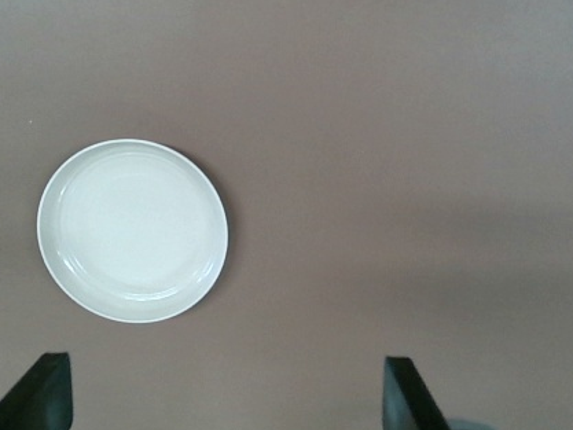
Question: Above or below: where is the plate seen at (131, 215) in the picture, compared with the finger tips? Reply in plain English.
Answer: In the picture, the plate seen at (131, 215) is above the finger tips.

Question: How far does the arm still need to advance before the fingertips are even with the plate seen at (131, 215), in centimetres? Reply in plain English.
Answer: About 40.6 cm.

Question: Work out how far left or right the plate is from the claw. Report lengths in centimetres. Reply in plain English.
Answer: Looks like 13.1 cm left.

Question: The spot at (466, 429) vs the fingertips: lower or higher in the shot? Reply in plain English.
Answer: In the shot, the spot at (466, 429) appears lower than the fingertips.

